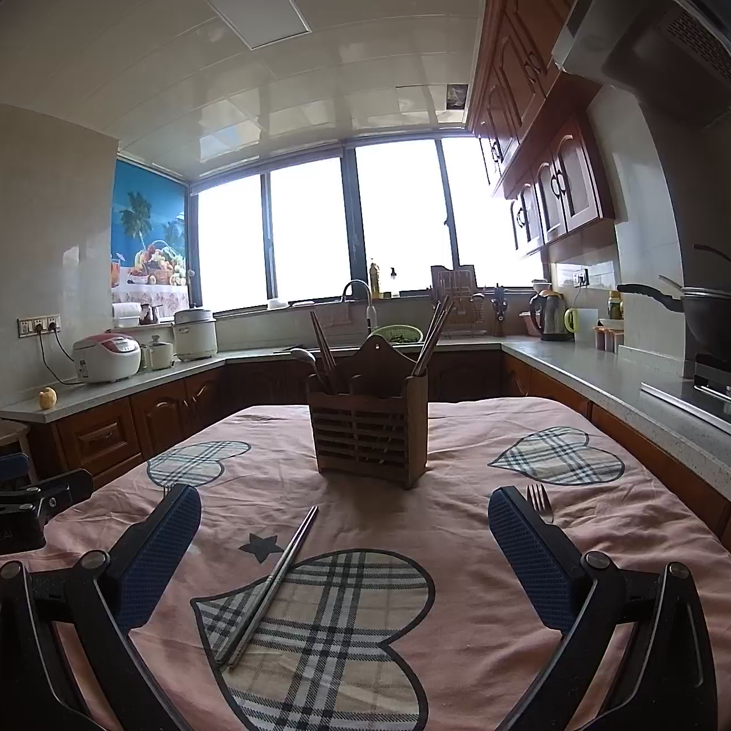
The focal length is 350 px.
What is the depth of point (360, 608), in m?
0.214
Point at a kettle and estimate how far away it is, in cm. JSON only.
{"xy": [549, 305], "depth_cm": 135.5}
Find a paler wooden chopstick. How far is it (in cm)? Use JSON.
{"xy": [293, 549], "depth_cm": 28.9}
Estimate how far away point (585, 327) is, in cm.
111.9
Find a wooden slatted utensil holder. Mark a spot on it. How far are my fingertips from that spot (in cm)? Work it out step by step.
Where the fingertips would meet: pixel (344, 480), depth: about 12.9 cm
Wooden slatted utensil holder: pixel (364, 432), depth: about 40.9 cm
Ahead = object depth - fingertip depth = 40.9 - 12.9 = 28.0 cm
Right of the fingertips: about 2.6 cm
Down from the fingertips: about 2.0 cm
Distance = sqrt(ahead^2 + right^2 + down^2) = sqrt(28.0^2 + 2.6^2 + 2.0^2) = 28.2 cm
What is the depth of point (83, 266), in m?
1.329
